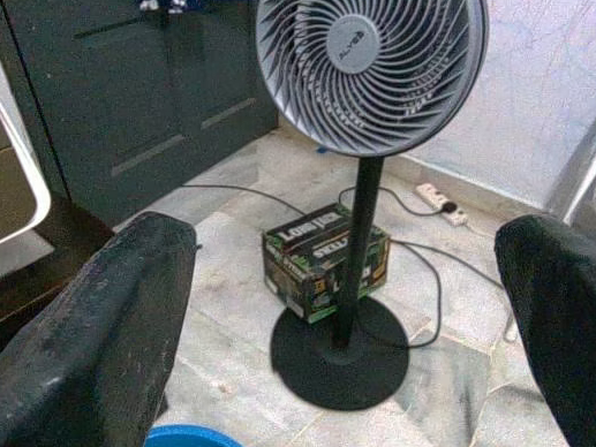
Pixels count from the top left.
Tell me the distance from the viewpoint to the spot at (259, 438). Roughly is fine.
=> 83 centimetres, roughly.
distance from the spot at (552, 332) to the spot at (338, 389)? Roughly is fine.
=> Roughly 85 centimetres.
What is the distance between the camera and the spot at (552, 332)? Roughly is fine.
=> Close to 8 centimetres.
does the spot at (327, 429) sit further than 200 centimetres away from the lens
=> no
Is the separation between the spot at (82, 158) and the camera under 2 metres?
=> yes
